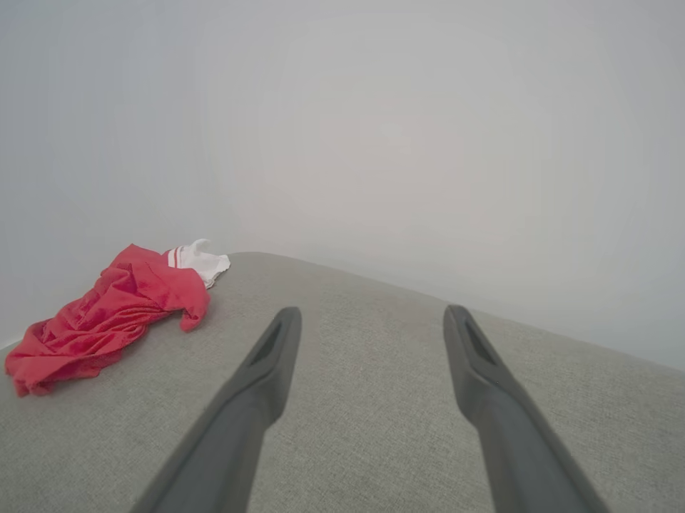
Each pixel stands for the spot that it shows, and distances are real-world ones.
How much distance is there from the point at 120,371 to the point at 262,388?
0.36 m

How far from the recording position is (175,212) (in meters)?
1.02

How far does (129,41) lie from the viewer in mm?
827

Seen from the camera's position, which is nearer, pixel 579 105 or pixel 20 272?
pixel 579 105

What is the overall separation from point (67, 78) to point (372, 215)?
70.0 centimetres

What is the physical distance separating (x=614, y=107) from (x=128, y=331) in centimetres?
61.7

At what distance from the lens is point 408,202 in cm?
60.3

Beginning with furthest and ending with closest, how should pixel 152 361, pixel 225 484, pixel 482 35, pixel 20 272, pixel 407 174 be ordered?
pixel 20 272 > pixel 407 174 > pixel 482 35 > pixel 152 361 > pixel 225 484

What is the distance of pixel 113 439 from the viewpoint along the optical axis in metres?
0.29

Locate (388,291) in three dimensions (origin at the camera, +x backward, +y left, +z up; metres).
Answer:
(-0.490, -0.065, -0.048)

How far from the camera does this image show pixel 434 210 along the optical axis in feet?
1.90

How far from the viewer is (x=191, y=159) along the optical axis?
917mm

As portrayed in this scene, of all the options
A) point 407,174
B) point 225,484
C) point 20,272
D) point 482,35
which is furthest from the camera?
point 20,272

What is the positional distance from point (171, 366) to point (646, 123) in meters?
0.59

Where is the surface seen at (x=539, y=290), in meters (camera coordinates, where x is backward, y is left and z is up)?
(-0.525, -0.304, -0.052)

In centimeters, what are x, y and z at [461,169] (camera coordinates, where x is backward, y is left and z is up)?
(-52.8, -18.2, 13.2)

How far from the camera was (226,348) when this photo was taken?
1.250ft

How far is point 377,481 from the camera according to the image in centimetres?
24.3

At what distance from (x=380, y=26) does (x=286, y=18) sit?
193 mm

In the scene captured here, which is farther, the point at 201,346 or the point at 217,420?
the point at 201,346

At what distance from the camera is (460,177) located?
533 mm

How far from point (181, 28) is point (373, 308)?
0.76 m

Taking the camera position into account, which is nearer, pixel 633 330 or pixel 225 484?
pixel 225 484
